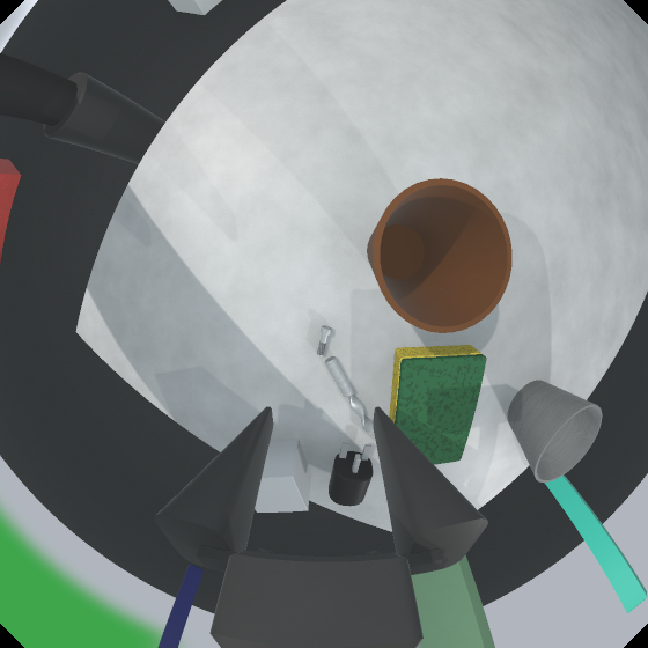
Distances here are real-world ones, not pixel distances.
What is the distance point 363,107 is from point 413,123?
4.2 cm

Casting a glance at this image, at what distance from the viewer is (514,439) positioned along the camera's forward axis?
25.4cm

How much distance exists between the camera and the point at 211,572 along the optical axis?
1470 millimetres

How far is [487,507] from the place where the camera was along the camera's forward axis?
44.48 inches

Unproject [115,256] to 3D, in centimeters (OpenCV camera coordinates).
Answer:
(-20.5, -6.6, 20.9)

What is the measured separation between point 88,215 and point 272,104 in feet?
3.67

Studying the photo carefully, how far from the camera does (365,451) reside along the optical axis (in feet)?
0.79

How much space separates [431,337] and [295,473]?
0.17 m

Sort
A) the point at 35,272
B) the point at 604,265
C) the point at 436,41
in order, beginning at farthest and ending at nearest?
the point at 35,272
the point at 604,265
the point at 436,41

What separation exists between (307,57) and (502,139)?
18.7 centimetres

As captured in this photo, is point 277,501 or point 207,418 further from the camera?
point 207,418

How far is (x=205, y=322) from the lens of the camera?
22.4 centimetres

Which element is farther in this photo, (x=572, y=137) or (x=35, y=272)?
(x=35, y=272)

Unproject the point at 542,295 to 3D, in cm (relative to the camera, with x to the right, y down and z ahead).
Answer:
(21.3, -2.8, 20.8)

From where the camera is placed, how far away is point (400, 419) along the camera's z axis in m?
0.21

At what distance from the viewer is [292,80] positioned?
16.5 cm

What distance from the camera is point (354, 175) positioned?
0.19 meters
